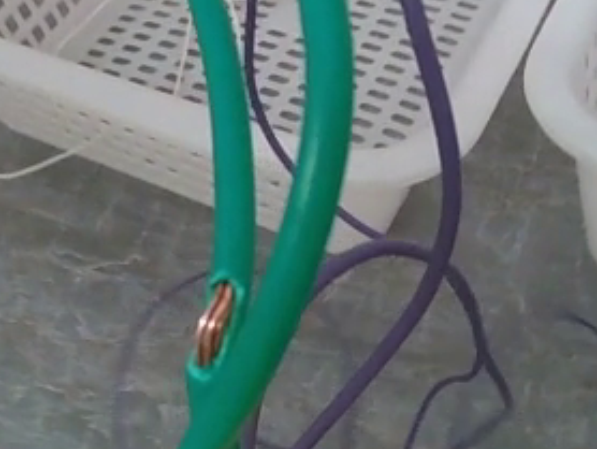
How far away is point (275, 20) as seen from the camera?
0.425 metres

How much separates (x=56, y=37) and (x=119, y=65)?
34mm

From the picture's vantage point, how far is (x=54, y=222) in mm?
365

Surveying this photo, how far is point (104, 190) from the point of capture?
375 mm

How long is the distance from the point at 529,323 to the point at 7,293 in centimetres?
21.0

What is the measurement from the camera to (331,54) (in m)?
0.062

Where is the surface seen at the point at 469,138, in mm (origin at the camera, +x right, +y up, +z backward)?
(49, 25, -244)

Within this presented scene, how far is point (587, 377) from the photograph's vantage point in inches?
12.25

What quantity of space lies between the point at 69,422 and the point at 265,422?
0.239ft

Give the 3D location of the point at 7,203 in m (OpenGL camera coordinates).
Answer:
(-0.132, 0.010, -0.373)

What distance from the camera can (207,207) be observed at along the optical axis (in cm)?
36.6

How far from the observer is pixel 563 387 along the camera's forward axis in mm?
309

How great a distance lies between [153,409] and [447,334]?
115mm

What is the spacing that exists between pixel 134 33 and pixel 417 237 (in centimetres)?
18.5

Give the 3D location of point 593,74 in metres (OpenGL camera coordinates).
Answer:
(0.100, 0.051, -0.288)

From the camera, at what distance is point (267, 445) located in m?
0.301

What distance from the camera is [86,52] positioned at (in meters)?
0.419

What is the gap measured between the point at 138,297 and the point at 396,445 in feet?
0.386
